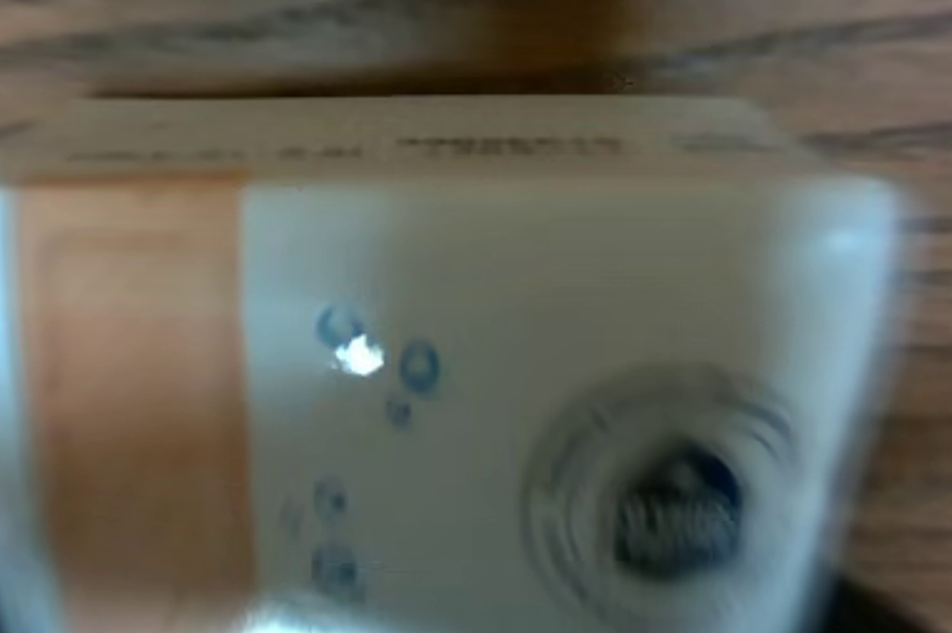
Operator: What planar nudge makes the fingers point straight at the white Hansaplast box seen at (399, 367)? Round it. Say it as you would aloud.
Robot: Right zero centimetres, up four centimetres
